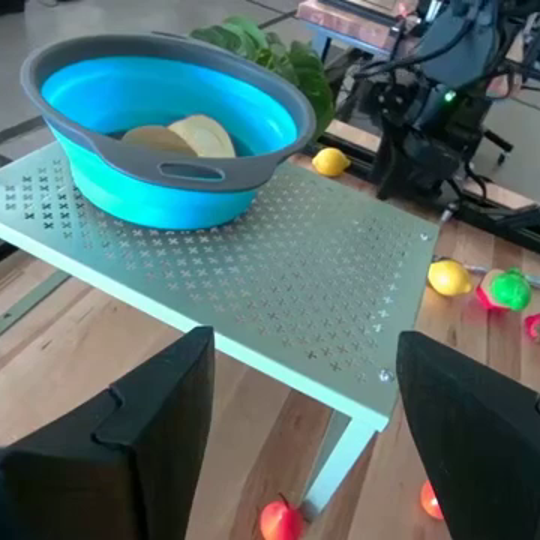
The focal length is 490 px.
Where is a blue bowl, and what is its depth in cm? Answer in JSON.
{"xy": [110, 83], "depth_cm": 39.1}
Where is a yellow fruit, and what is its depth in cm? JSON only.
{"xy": [329, 162], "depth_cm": 74.7}
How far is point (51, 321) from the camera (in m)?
0.453
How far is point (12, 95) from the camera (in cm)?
241.7
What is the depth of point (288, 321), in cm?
30.7
